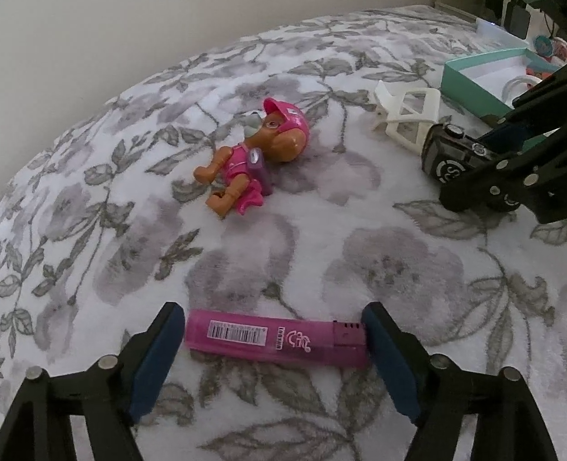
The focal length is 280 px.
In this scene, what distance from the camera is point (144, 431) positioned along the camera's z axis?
96mm

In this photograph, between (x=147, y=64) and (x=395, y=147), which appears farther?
(x=147, y=64)

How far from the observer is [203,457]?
8.9 cm

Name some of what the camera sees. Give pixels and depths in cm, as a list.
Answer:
- pink lighter (277,341): 10.8 cm
- floral blanket (137,239): 16.0 cm

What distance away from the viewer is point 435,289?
0.391 ft

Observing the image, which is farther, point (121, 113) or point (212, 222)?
point (121, 113)

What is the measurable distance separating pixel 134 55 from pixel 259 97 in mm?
250

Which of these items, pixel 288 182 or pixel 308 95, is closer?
pixel 288 182

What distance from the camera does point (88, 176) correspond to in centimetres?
21.2

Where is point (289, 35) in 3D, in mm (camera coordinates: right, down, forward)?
(11, -273, 319)

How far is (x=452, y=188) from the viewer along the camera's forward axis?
0.430 feet

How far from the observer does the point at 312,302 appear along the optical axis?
0.126 metres

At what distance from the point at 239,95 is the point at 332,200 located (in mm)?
148

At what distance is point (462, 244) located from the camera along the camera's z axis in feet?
0.423

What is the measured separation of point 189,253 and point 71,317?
0.096 metres

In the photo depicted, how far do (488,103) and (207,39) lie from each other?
0.385 m

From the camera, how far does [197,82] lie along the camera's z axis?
27.0 cm

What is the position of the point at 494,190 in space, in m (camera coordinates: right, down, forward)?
(0.106, -0.020, 0.108)
